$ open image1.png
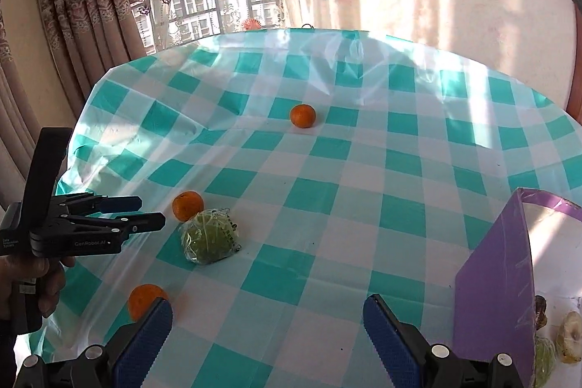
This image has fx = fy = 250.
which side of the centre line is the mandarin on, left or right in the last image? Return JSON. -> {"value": "left"}
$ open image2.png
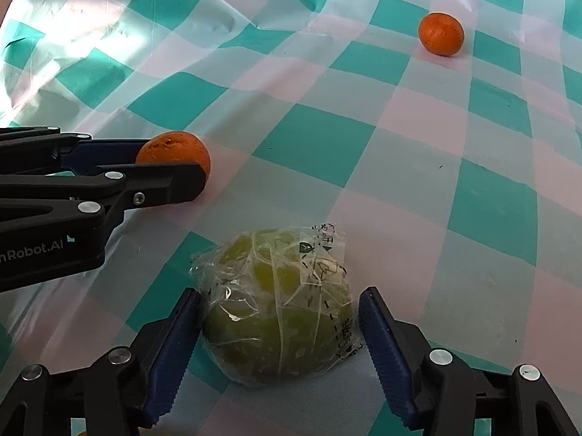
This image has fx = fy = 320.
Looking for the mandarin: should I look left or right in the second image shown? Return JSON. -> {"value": "right"}
